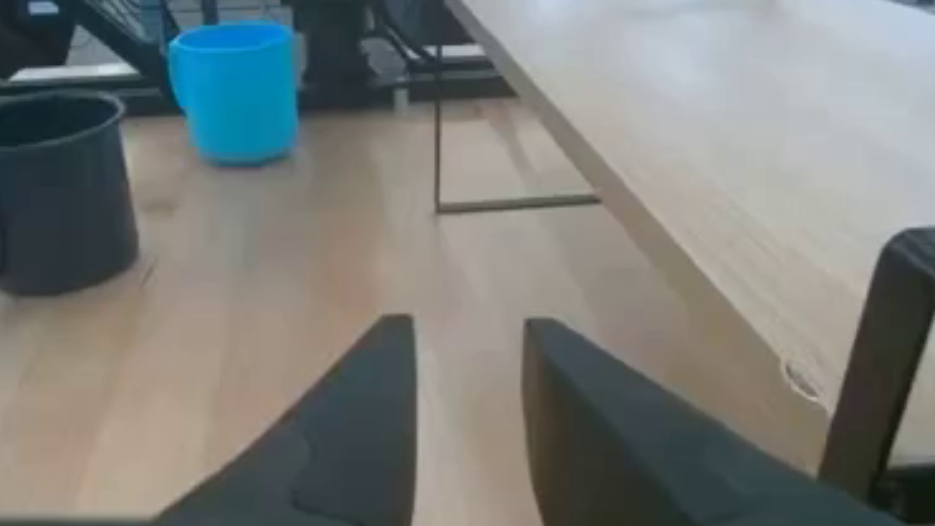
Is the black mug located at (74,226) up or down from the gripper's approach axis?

You'd move down.

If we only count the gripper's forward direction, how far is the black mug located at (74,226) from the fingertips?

Roughly 32.7 centimetres.

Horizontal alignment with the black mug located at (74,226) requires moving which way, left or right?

The black mug located at (74,226)? left.

